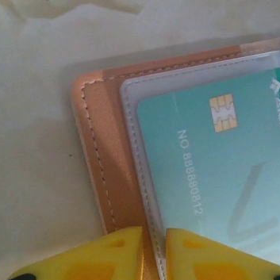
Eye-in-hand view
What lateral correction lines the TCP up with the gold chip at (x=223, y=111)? right: 2.2 cm
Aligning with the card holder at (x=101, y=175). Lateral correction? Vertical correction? left: 1.6 cm, up: 2.0 cm
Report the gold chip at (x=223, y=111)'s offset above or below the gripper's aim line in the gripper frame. up: 3.3 cm
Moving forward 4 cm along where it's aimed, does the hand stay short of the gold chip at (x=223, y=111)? no
